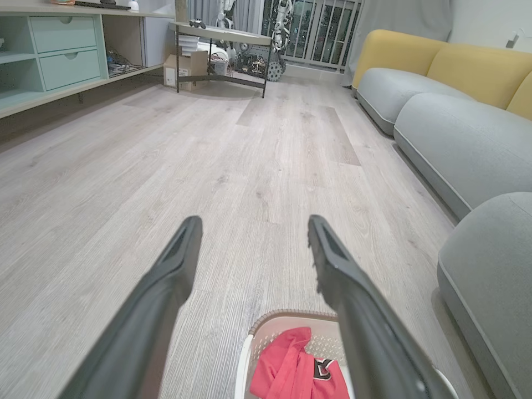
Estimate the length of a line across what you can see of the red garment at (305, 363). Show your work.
True size ≈ 12.9 cm
Endpoints: (257, 363), (337, 363)
Size in the image = 337 − 257 = 80 px
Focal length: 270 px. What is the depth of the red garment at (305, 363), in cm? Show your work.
Depth = focal length × true size ÷ size in the image = 270 × 12.9 ÷ 80 = 43.5 cm
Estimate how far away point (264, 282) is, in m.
0.708
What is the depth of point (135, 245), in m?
0.753
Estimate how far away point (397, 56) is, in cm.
260.6
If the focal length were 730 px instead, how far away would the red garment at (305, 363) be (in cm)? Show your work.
Depth = focal length × true size ÷ size in the image = 730 × 12.9 ÷ 80 = 117.7 cm
